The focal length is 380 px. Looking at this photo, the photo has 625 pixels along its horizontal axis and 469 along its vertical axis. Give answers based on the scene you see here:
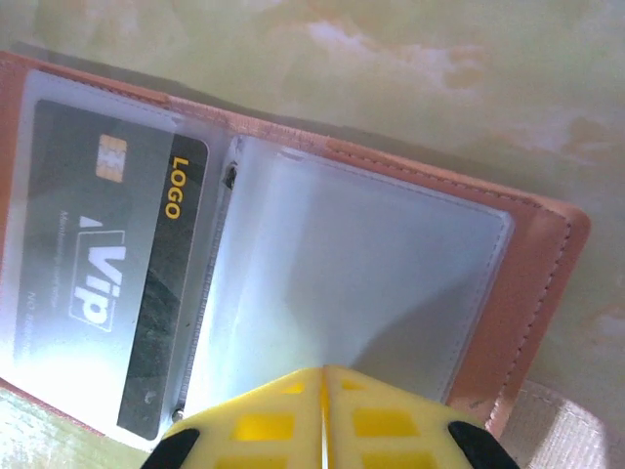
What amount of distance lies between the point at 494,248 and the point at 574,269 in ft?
0.061

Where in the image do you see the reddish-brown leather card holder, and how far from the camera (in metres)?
(547,283), 0.084 metres

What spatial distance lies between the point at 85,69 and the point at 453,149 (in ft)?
0.341

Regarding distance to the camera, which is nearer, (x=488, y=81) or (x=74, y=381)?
(x=488, y=81)

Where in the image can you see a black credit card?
(117, 283)

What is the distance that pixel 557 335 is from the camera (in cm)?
8.7

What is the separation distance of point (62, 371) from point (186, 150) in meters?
0.080

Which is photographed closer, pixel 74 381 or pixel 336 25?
pixel 336 25

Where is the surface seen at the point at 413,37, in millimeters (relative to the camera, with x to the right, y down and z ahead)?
(22, -45, 86)

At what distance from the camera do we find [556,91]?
0.081m

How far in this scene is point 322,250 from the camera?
0.094m

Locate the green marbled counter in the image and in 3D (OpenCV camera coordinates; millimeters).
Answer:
(439, 78), at (28, -36, 86)

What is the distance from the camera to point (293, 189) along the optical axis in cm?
9.2

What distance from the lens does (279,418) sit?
71 mm

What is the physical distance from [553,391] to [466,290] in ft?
0.106

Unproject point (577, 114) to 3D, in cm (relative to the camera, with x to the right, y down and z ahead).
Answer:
(5.6, -2.6, 8.0)

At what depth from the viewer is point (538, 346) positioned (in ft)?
0.285

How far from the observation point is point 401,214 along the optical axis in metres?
0.088

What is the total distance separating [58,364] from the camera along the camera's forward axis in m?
0.115
